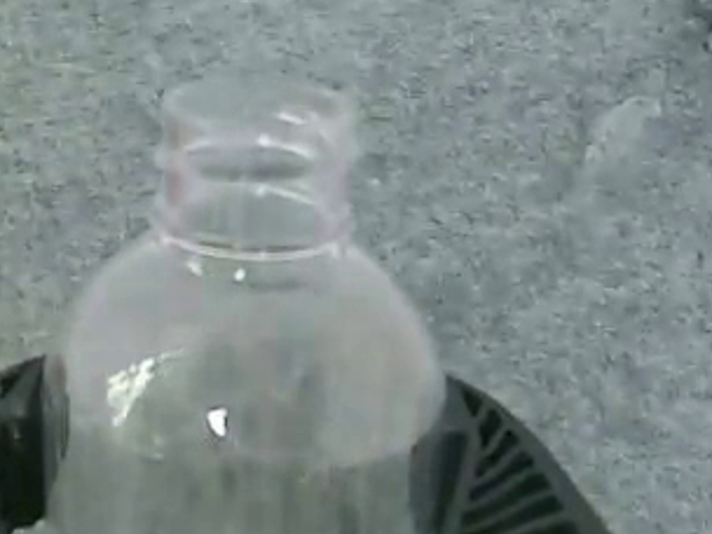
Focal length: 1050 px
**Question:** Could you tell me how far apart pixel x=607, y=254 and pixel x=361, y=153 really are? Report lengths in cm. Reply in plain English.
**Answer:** Pixel x=361, y=153 lies at a distance from pixel x=607, y=254 of about 9.0cm.

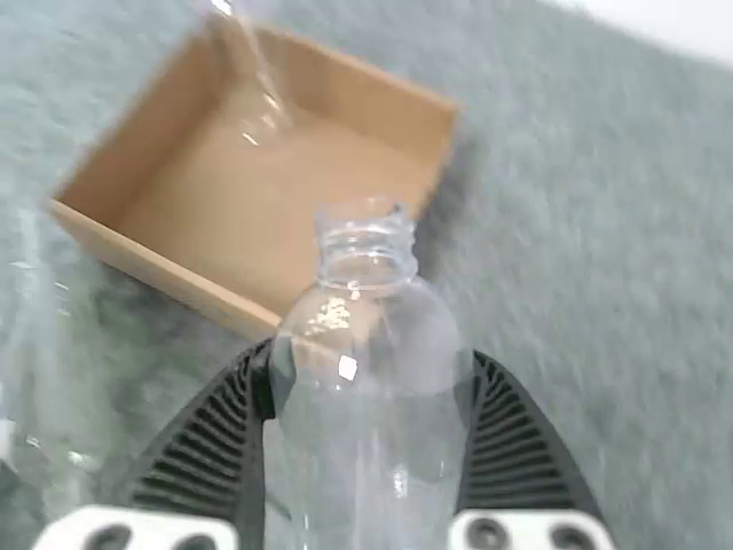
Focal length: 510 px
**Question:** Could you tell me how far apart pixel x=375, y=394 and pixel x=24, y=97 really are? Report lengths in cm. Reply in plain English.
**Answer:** Pixel x=24, y=97 lies at a distance from pixel x=375, y=394 of about 35.5cm.

